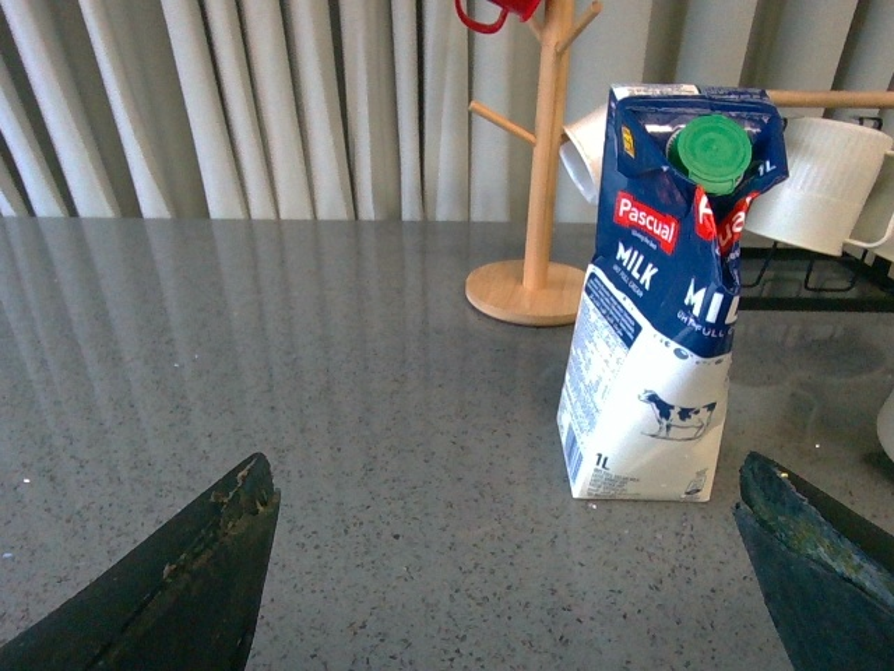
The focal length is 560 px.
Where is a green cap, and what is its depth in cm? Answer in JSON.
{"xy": [713, 150], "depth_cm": 22.3}
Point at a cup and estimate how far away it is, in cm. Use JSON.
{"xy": [836, 157], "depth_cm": 43.1}
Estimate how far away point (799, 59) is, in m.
0.619
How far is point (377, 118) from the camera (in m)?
0.662
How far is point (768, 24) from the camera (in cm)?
62.1
